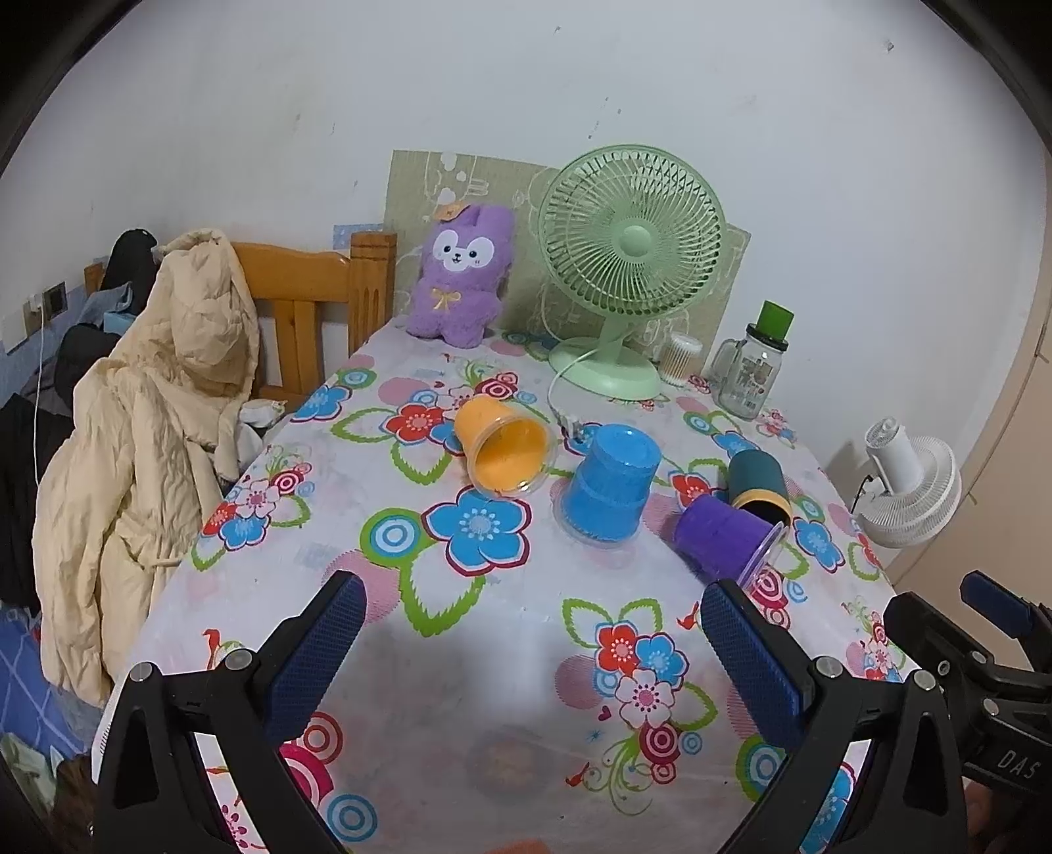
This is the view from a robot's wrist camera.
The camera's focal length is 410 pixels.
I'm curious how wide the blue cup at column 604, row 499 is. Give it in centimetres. about 5.8 centimetres
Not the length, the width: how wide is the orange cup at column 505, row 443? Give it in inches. about 3.4 inches
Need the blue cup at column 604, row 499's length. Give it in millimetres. about 92 millimetres
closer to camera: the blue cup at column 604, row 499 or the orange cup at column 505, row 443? the blue cup
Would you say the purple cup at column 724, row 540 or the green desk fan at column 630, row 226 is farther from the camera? the green desk fan
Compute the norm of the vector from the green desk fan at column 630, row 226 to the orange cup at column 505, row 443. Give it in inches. about 10.3 inches
